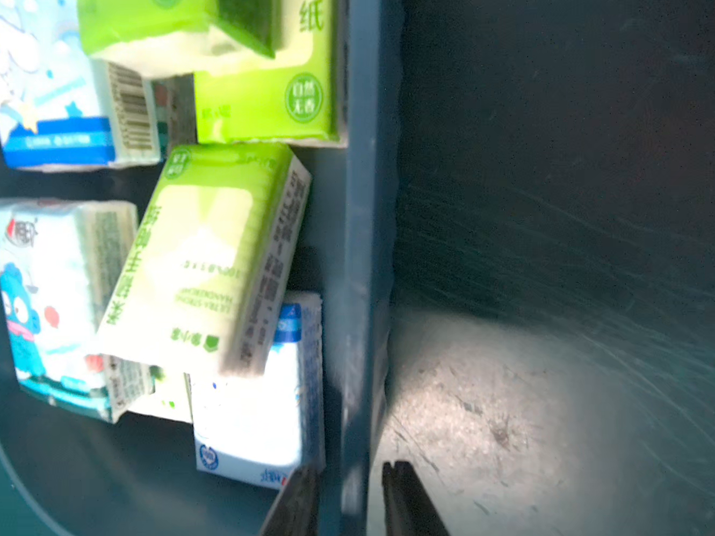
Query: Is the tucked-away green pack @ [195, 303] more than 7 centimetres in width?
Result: No
